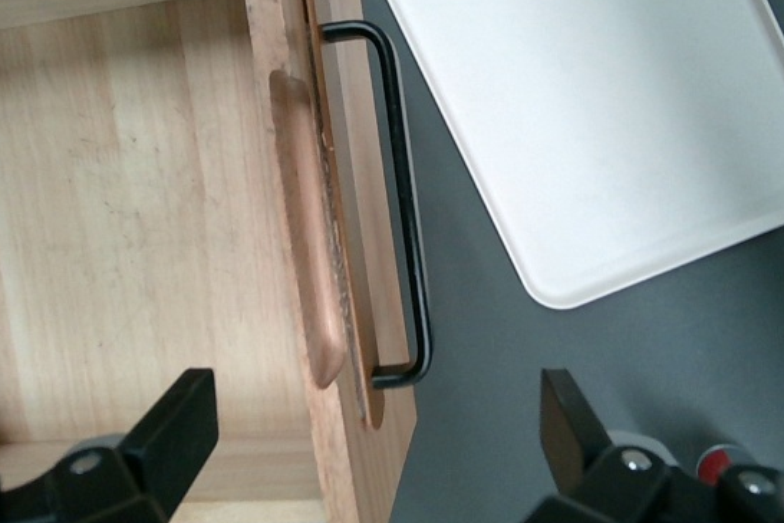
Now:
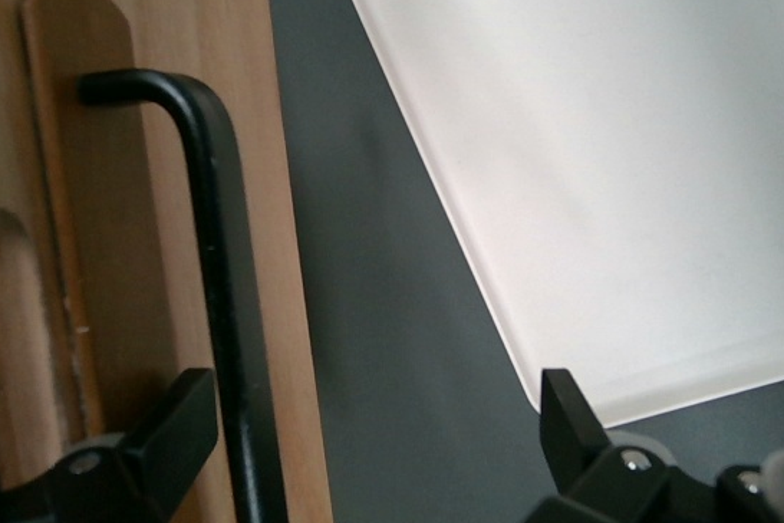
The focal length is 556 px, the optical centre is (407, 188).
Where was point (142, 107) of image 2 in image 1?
[342, 44]
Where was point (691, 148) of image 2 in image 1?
[633, 96]
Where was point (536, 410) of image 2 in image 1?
[531, 296]
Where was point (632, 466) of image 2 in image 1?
on the gripper
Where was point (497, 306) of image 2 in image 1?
[500, 220]
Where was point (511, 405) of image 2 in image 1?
[513, 295]
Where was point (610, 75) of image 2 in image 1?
[575, 46]
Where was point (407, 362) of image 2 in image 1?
[432, 269]
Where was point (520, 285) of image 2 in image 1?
[516, 203]
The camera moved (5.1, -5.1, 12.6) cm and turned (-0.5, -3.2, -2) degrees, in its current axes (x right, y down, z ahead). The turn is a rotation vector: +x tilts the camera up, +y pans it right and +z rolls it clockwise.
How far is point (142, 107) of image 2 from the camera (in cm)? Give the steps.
Same point in image 1: (342, 44)
Lens distortion: small
Corrected for the turn = (342, 44) rotated by (0.5, 3.2, 2) degrees = (378, 38)
Disparity in x = 378 - 142 = 236 px
Pixels from centre = 378 - 407 = -29 px
Depth = (focal length * move right - pixels from centre * move ahead) / disparity = (556 * 5.1 - (-29) * 12.6) / 236 = (2835.6 - (-365.4)) / 236 = 3201 / 236 = 13.6 cm
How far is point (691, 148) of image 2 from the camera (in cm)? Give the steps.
Same point in image 1: (633, 96)
Lens distortion: small
Corrected for the turn = (633, 96) rotated by (0.5, 3.2, 2) degrees = (674, 97)
Disparity in y = 97 - 148 = -51 px
Pixels from centre = 97 - 188 = -91 px
Depth = (focal length * move down - pixels from centre * move ahead) / disparity = (556 * (-5.1) - (-91) * 12.6) / (-51) = (-2835.6 - (-1146.6)) / (-51) = -1689 / (-51) = 33.1 cm
